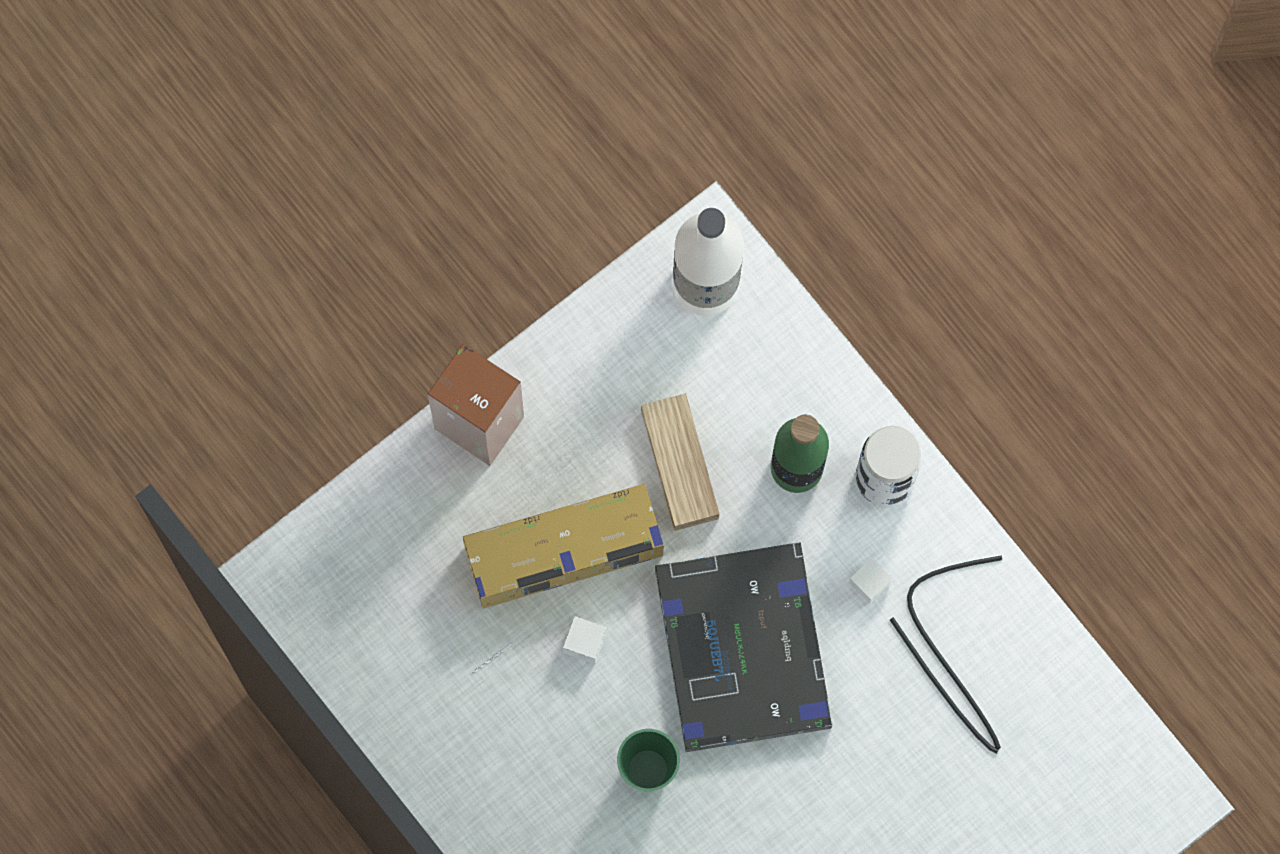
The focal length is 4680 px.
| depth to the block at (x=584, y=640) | 519 centimeters |
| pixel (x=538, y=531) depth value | 518 centimeters |
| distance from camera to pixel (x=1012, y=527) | 620 centimeters |
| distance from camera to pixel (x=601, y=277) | 531 centimeters |
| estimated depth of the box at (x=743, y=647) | 520 centimeters |
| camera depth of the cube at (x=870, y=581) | 521 centimeters |
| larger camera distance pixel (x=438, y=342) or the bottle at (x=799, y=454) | pixel (x=438, y=342) |
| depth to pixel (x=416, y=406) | 623 centimeters |
